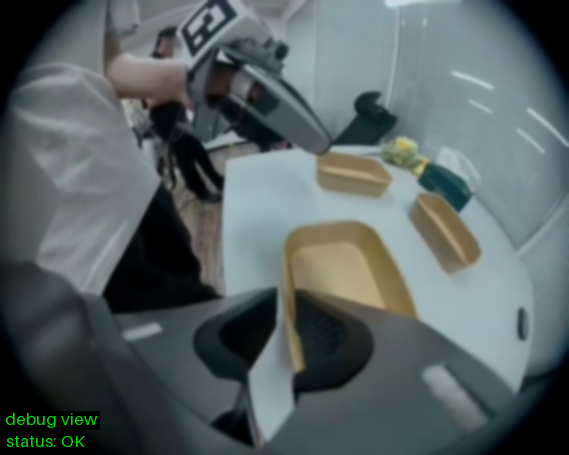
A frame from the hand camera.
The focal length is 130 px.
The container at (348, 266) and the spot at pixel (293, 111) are 17.4 centimeters apart.
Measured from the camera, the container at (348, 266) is 15.6 centimeters away.
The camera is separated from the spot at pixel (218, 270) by 92.2 centimeters.
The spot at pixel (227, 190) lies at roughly 27.8 centimeters from the camera.
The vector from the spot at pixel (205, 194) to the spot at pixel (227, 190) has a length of 130.5 centimeters.
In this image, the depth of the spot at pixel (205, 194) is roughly 131.7 centimeters.
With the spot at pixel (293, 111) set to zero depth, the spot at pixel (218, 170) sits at 167.7 centimeters.
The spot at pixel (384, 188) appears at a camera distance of 23.4 centimeters.
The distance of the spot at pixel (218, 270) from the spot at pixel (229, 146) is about 250.2 centimeters.
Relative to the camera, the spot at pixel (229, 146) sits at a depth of 239.4 centimeters.
